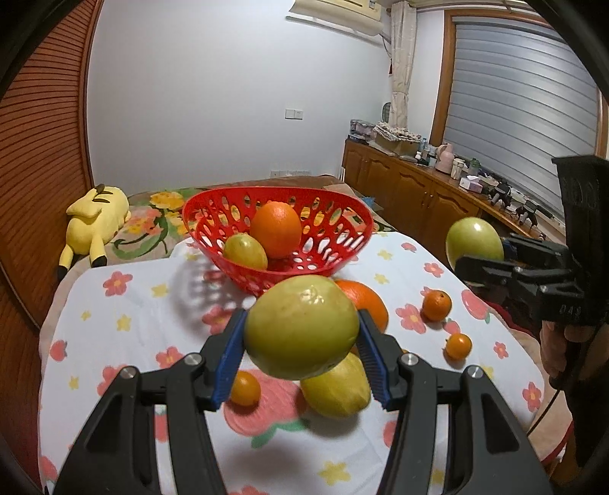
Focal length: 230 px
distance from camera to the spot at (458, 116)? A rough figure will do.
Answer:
Around 1.4 metres
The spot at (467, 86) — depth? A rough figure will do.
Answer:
Around 1.2 metres
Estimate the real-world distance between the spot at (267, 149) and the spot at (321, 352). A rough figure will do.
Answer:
Around 2.2 metres
